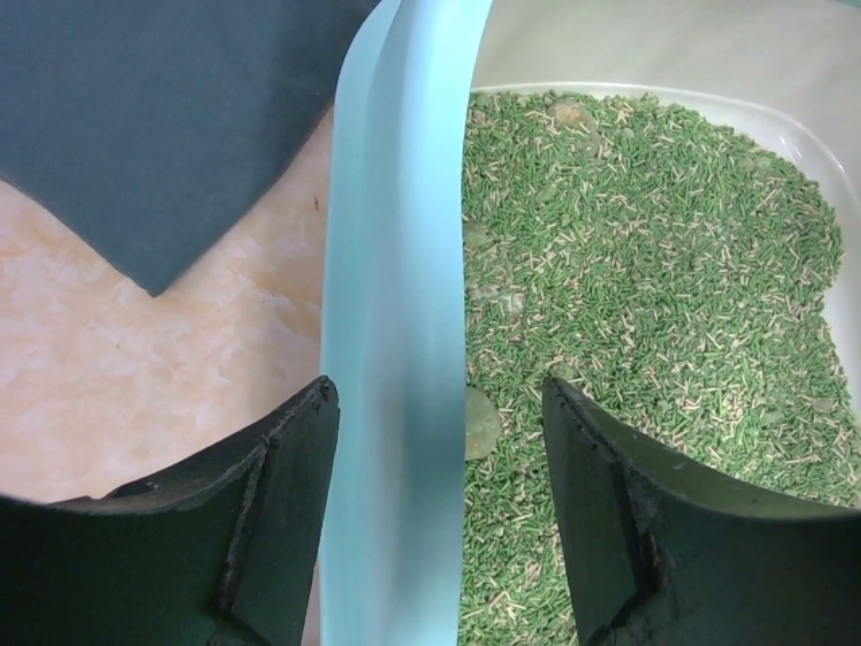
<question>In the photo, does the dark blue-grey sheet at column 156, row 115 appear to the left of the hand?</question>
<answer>yes</answer>
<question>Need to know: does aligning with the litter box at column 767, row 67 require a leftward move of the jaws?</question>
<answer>no</answer>
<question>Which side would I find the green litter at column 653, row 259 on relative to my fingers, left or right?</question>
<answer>right</answer>
